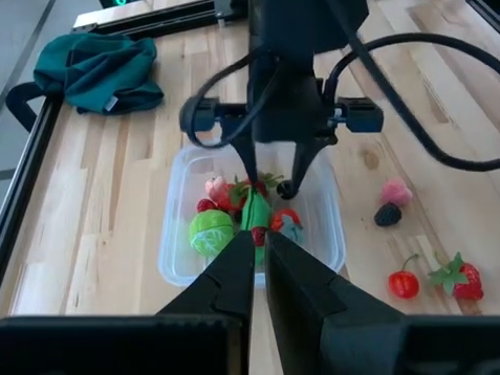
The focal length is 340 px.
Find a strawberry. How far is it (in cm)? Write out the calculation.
Position in the image: (457, 276)
Edge pixels: (449, 293), (473, 266)
Size in pixels = √((473 − 449)² + (293 − 266)²) = 36 px
True size ≈ 3.3 cm
Depth = focal length × true size ÷ size in pixels = 340 × 3.3 ÷ 36 = 31.2 cm
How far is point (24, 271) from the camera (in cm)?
40.4
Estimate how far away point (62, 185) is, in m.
0.475
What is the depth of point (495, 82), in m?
0.456
